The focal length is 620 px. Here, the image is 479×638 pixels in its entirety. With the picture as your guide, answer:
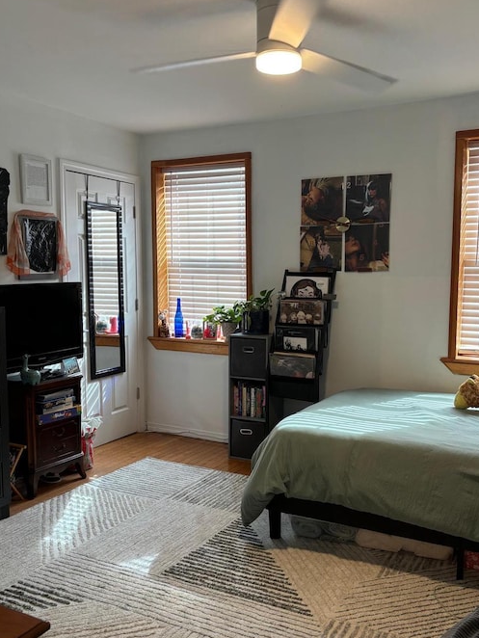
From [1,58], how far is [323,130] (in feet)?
7.30

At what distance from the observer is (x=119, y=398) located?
5253 millimetres

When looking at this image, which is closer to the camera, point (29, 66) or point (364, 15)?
point (364, 15)

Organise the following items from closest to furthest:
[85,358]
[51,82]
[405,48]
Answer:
[405,48], [51,82], [85,358]

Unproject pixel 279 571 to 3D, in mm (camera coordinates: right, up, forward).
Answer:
(192, -1228, 2949)

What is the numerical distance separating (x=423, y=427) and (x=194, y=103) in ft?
8.72

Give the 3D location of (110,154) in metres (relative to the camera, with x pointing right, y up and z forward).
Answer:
(-1.03, 1.31, 5.04)

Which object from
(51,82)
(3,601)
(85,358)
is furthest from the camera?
(85,358)

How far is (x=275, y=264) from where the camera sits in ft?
15.9

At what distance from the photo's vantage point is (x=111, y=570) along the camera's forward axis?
2958mm

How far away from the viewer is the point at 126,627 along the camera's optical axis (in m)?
2.48

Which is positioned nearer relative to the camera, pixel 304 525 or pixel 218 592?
pixel 218 592

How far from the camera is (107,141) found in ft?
16.4

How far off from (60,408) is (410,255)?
2.61m

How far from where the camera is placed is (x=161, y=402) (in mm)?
5505

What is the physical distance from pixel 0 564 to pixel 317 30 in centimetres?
300

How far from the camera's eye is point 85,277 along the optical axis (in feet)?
15.7

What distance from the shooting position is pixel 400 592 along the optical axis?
274 cm

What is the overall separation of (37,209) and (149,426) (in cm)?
218

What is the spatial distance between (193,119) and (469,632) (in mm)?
4103

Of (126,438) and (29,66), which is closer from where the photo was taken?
(29,66)

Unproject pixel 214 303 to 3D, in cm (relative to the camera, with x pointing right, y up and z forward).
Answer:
(-21, 13, 523)

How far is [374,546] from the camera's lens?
3.14 m
